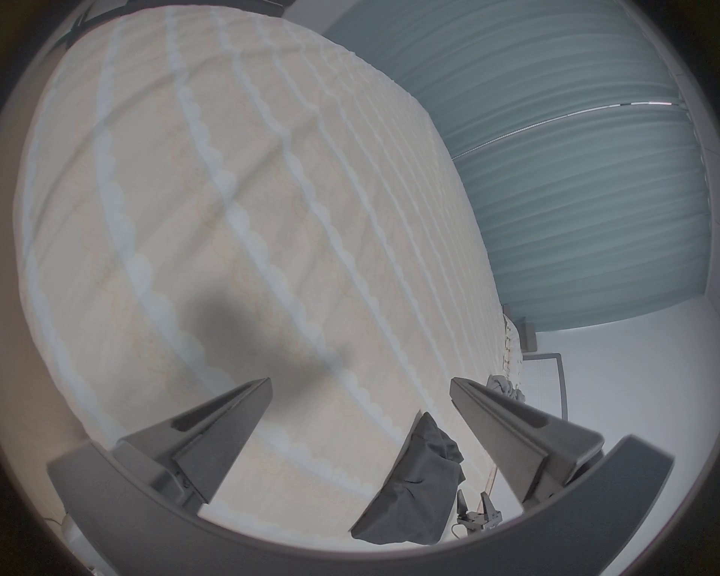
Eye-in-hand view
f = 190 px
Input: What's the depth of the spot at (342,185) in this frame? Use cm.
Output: about 21 cm
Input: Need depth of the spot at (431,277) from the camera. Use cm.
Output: about 34 cm
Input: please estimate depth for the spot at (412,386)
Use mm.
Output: about 246 mm
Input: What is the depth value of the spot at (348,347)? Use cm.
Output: about 18 cm
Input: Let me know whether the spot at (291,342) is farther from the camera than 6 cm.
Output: yes
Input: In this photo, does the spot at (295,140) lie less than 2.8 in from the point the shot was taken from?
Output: no
